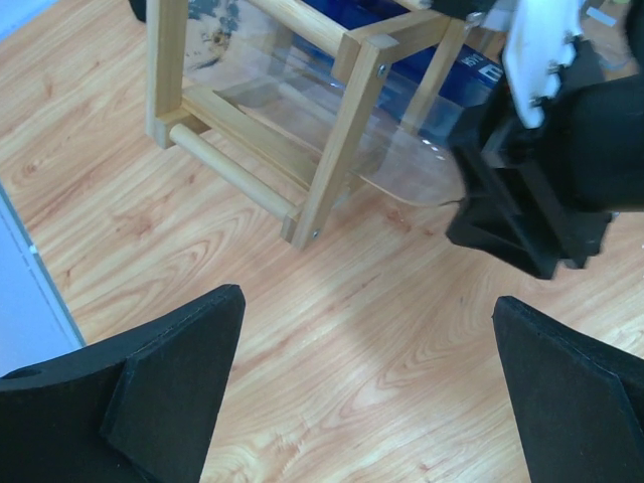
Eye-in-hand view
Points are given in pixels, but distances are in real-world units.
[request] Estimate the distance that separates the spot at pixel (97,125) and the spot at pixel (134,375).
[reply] ~46.9 cm.
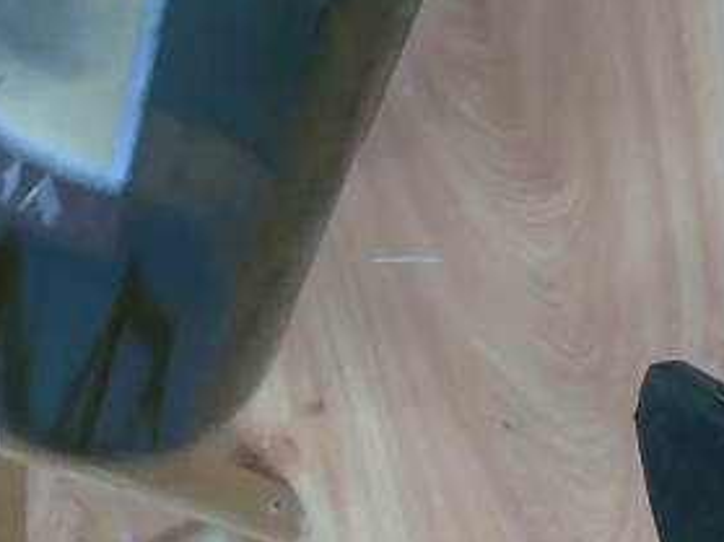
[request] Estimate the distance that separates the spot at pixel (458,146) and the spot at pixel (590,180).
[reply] ~4.1 cm.
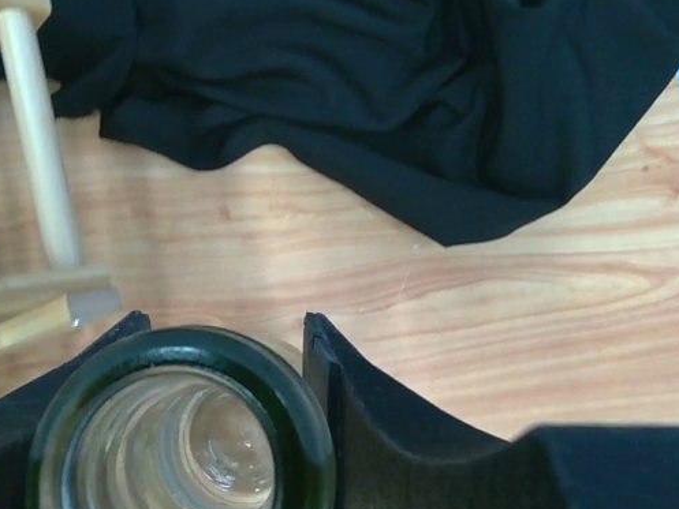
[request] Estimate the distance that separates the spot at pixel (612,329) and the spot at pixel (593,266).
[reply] ~3.9 cm.
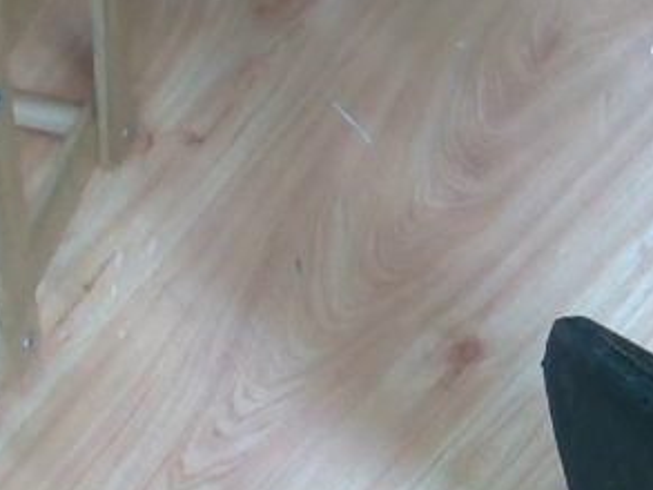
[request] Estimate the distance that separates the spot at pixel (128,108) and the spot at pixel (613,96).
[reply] ~19.6 cm.
